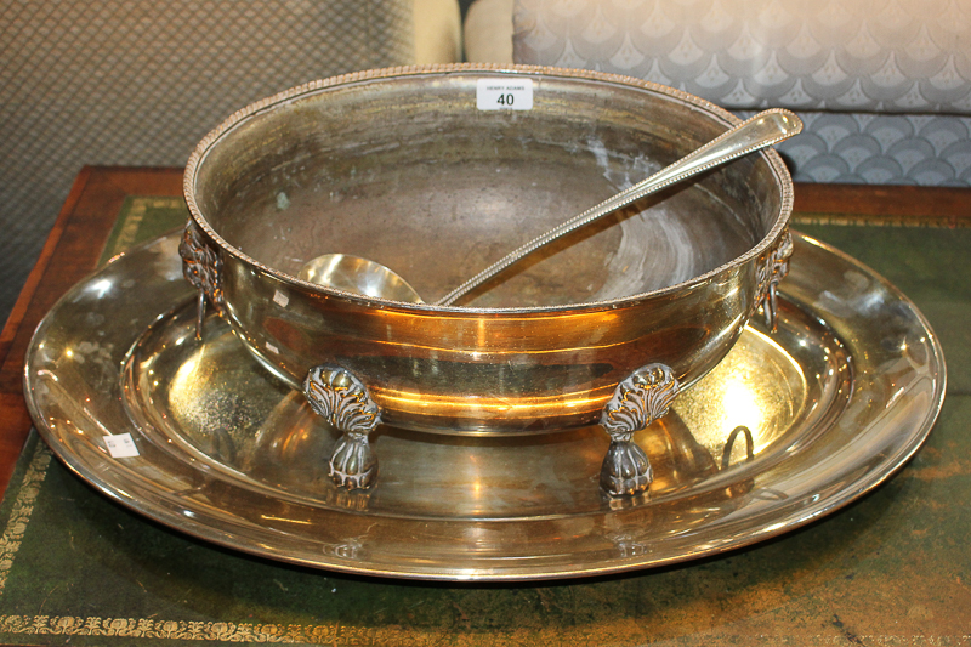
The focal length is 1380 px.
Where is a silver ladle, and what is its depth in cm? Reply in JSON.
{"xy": [665, 177], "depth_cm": 88.8}
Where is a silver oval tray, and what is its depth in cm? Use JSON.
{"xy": [483, 488], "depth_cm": 82.0}
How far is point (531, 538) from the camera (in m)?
0.759
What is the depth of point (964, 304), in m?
1.034
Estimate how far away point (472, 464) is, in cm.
84.0
